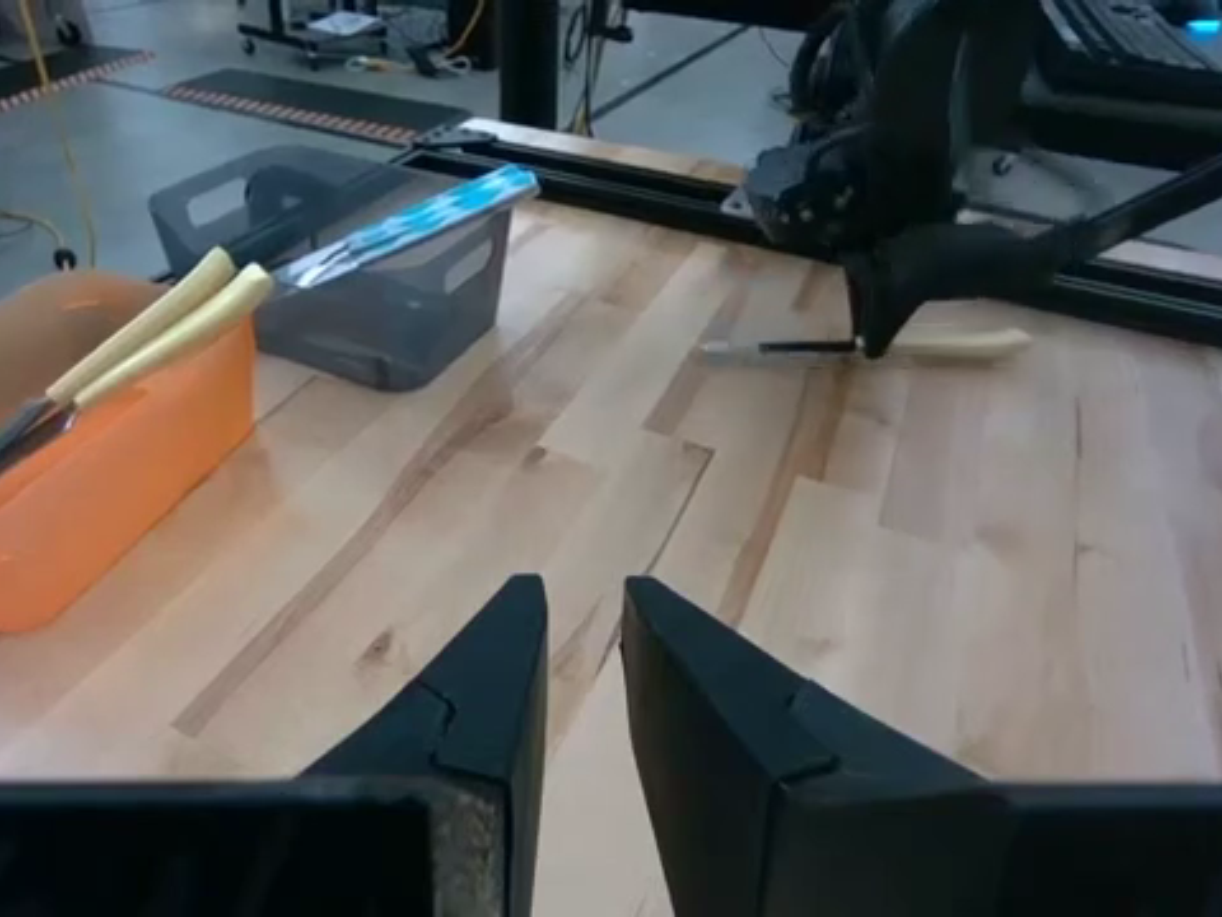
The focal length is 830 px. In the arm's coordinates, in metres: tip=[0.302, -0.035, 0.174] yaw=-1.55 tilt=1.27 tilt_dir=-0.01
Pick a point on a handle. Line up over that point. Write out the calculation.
Handle: at (230, 306)
Going straight down, the gripper lands: below the picture
Error right in the picture ~ -0.140 m
Error up in the picture ~ 0.293 m
Picture right, in the arm's axes = (cos(yaw), sin(yaw)) = (cos(-1.55), sin(-1.55)) = (0.021, -1.000)
Picture up, in the arm's axes = (-sin(yaw), cos(yaw)) = (1.000, 0.021)
Move = error right * picture right + error up * picture up = -0.140 * (0.021, -1.000) + 0.293 * (1.000, 0.021) = (0.290, 0.146) m
Target = tip + move = (0.302, -0.035) + (0.290, 0.146) = (0.592, 0.111) m
Length of the move = sqrt(0.290**2 + 0.146**2) = 0.325 m
Lined up to begin with (within 0.02 m)? 0.325 >= 0.02, so no
